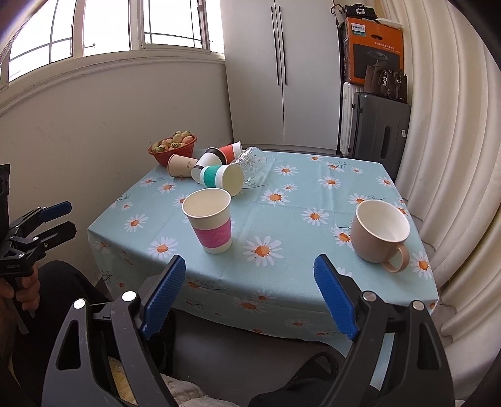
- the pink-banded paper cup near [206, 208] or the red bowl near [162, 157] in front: The pink-banded paper cup
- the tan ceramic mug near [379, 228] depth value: 11 inches
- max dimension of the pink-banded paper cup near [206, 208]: 4 inches
